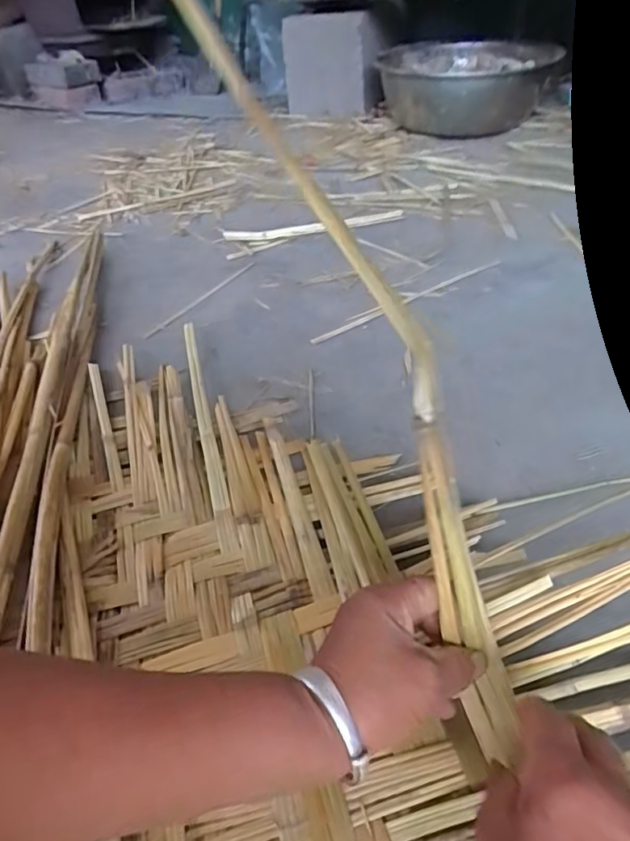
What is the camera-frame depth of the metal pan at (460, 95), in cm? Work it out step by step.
Edges: (376, 60), (565, 56)
Physical size parallel to the image plane ≈ 39.3 cm
Size in the image = √((565 - 376)² + (60 - 56)²) = 189 px
Focal length ≈ 560 px
Depth = focal length · physical size / size in the image = 560 · 39.3 / 189 = 116.4 cm
